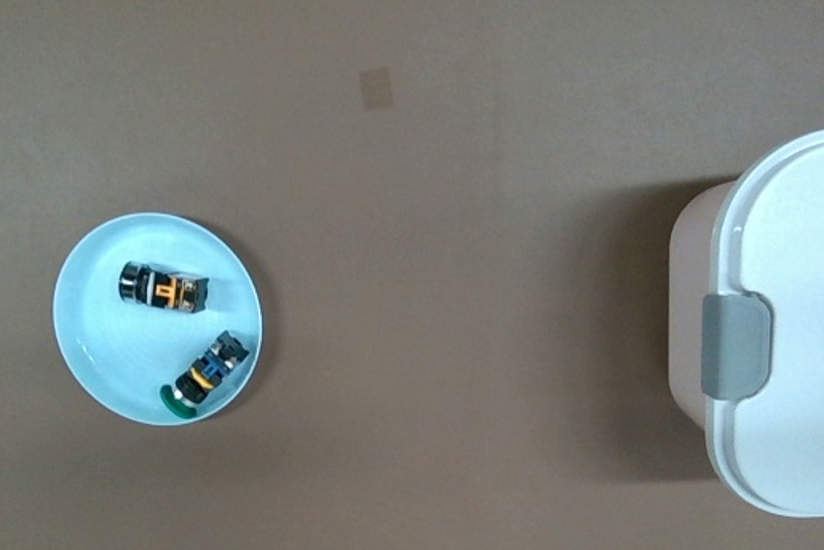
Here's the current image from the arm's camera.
Prompt: Which one is farther, camera-wise: the blue plate at (93, 352) or the white box at (794, 330)? Reply in plain English.
Response: Farther: the blue plate

Prompt: Would you say the blue plate at (93, 352) is wider than 3 in? Write 1 for yes and 0 for no.
Response: 1

